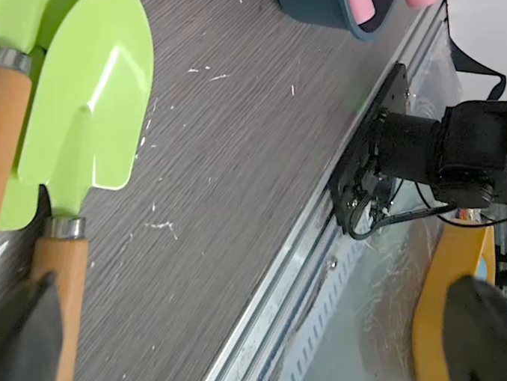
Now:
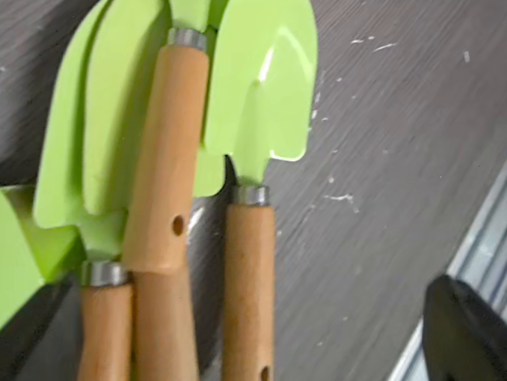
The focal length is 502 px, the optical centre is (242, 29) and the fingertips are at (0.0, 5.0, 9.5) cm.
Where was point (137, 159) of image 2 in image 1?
out of view
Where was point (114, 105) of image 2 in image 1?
out of view
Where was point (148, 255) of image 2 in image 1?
out of view
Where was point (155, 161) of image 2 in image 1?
out of view
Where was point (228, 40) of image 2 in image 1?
[56, 63]
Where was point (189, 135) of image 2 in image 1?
out of view
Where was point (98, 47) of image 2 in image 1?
out of view
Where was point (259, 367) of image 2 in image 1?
out of view
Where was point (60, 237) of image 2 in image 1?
out of view
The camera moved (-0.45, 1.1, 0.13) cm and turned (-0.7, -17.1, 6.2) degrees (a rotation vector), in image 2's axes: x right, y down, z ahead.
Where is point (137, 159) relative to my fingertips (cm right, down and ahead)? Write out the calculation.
In image 1: out of view, so can't triangulate
Estimated depth ~ 18.8 cm
Right of the camera ~ -3.9 cm
Down from the camera ~ 4.6 cm
Offset = (right, down, depth) - fingertips = (-3.9, 4.6, 18.8) - (0.0, 5.0, 9.5) = (-3.9, -0.4, 9.3) cm
Would the fingertips close on that exact spot? no
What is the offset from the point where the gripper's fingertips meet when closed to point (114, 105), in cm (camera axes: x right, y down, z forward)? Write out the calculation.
In image 1: out of view, so can't triangulate
Estimated depth ~ 19.3 cm
Right of the camera = (x - centre x) * depth / focal length = (114 - 242) * 19.3 / 502 = -4.9 cm
Down from the camera = (y - centre y) * depth / focal length = (105 - 29) * 19.3 / 502 = 2.9 cm
Offset = (right, down, depth) - fingertips = (-4.9, 2.9, 19.3) - (0.0, 5.0, 9.5) = (-4.9, -2.1, 9.8) cm
Would the fingertips close on that exact spot? no
